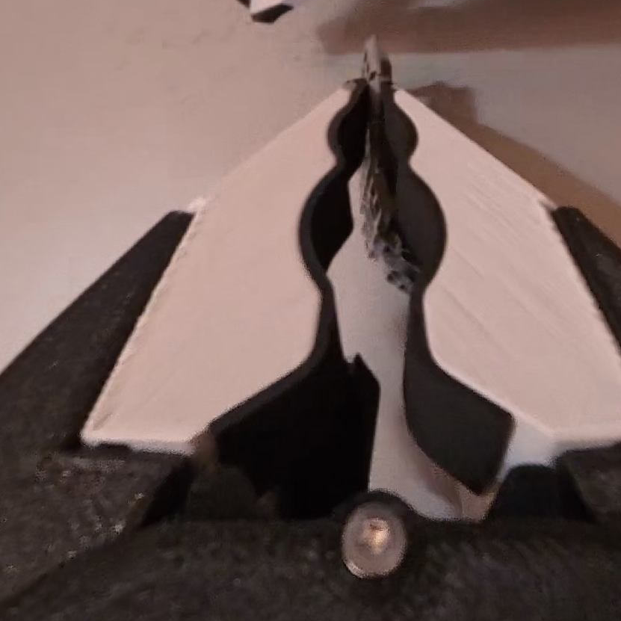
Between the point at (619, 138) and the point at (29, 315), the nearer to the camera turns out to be the point at (619, 138).
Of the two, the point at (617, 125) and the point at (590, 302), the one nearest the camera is the point at (590, 302).
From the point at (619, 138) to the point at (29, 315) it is 7.1 in.
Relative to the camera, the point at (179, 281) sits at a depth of 3.4 in.
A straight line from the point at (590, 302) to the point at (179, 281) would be 2.2 in long.
